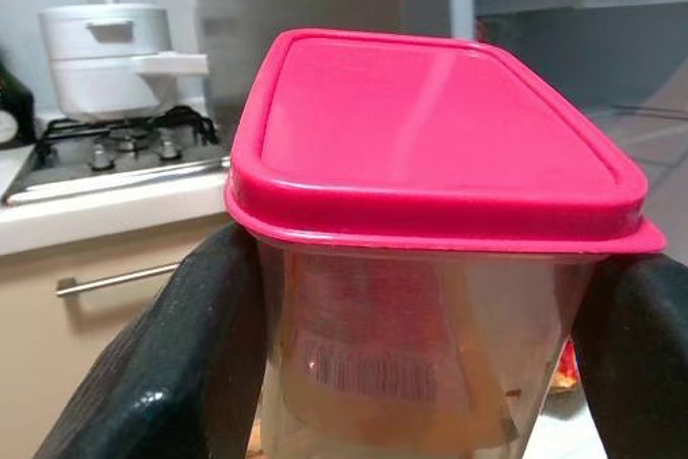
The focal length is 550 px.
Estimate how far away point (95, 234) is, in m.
0.604
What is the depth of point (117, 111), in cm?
87.8
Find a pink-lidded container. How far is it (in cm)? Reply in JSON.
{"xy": [431, 203], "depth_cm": 7.2}
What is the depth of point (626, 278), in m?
0.077
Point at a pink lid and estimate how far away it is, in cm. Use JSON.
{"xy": [480, 161], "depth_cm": 8.4}
